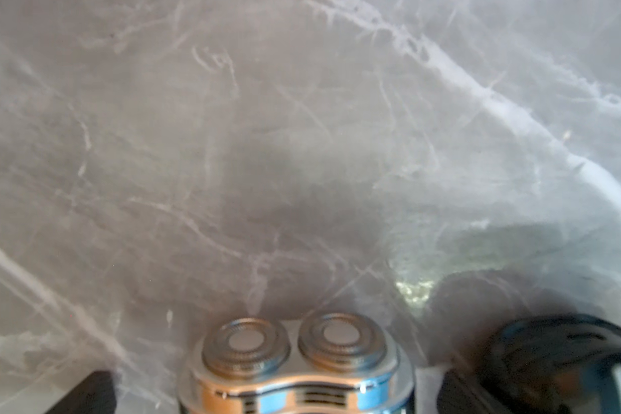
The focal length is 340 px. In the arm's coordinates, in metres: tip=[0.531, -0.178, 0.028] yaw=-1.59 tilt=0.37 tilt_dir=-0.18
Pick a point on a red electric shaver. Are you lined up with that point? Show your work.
Red electric shaver: at (296, 402)
Going straight down, the gripper lands at: (279, 389)
Error right in the picture ≈ 0.002 m
Error up in the picture ≈ 0.013 m (as if seen from straight overhead; perspective puts the point's pixel below the landing spot)
Picture right, in the arm's axes = (cos(yaw), sin(yaw)) = (cos(-1.59), sin(-1.59)) = (-0.019, -1.000)
Picture up, in the arm's axes = (-sin(yaw), cos(yaw)) = (1.000, -0.019)
Move = error right · picture right + error up · picture up = 0.002 · (-0.019, -1.000) + 0.013 · (1.000, -0.019) = (0.013, -0.002) m
Target = tip + move = (0.531, -0.178) + (0.013, -0.002) = (0.544, -0.180) m
Distance to move = √(0.013² + (-0.002)²) = 0.013 m
Lined up (within 0.02 m)? 0.013 < 0.02, so yes
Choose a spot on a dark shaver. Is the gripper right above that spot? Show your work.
Dark shaver: at (590, 402)
Going straight down, the gripper lands at: (279, 389)
Error right in the picture ≈ 0.068 m
Error up in the picture ≈ 0.009 m (as if seen from straight overhead; perspective puts the point's pixel below the landing spot)
Picture right, in the arm's axes = (cos(yaw), sin(yaw)) = (cos(-1.59), sin(-1.59)) = (-0.019, -1.000)
Picture up, in the arm's axes = (-sin(yaw), cos(yaw)) = (1.000, -0.019)
Move = error right · picture right + error up · picture up = 0.068 · (-0.019, -1.000) + 0.009 · (1.000, -0.019) = (0.008, -0.068) m
Target = tip + move = (0.531, -0.178) + (0.008, -0.068) = (0.539, -0.246) m
Distance to move = √(0.008² + (-0.068)²) = 0.068 m
Lined up (within 0.02 m)? 0.068 ≥ 0.02, so no
